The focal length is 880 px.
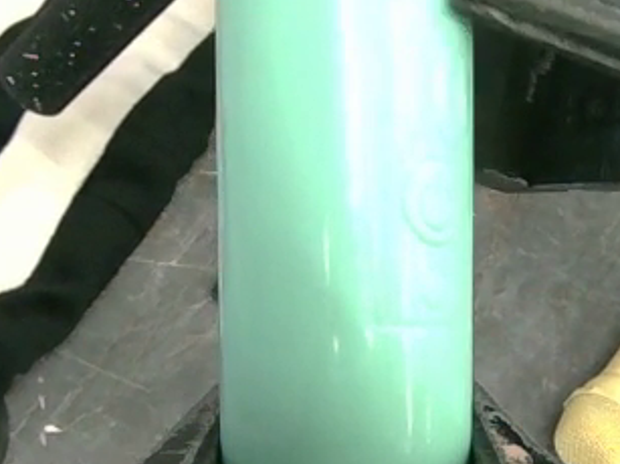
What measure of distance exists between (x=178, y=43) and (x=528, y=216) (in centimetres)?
27.3

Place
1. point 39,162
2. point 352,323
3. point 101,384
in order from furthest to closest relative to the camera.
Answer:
point 39,162, point 101,384, point 352,323

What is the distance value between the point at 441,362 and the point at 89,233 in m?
0.431

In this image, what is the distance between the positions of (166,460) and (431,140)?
50 mm

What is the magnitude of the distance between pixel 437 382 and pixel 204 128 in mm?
506

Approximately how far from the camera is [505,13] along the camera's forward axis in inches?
4.24

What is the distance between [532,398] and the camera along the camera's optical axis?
0.525 meters

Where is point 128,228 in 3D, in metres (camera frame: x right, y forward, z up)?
(-0.107, 0.528, 0.001)

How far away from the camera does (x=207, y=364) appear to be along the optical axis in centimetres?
50.5

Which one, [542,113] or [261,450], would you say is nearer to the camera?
[261,450]

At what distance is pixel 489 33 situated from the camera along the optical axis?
21.0cm

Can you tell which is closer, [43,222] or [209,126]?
[43,222]

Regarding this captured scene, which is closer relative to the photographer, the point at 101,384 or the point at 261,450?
the point at 261,450

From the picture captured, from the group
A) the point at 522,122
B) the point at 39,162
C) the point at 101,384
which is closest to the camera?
the point at 522,122

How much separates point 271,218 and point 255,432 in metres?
0.026

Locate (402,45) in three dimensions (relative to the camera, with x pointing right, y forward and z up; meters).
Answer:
(0.011, 0.103, 0.022)

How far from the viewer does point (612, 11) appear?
4.19 inches

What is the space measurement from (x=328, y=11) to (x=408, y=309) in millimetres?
36

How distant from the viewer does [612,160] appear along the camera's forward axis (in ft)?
0.635

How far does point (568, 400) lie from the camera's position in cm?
50.0

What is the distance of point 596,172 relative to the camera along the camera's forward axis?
20.0 cm

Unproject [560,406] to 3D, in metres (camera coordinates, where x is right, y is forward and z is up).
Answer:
(0.155, 0.525, -0.108)

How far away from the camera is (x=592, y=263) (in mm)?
598
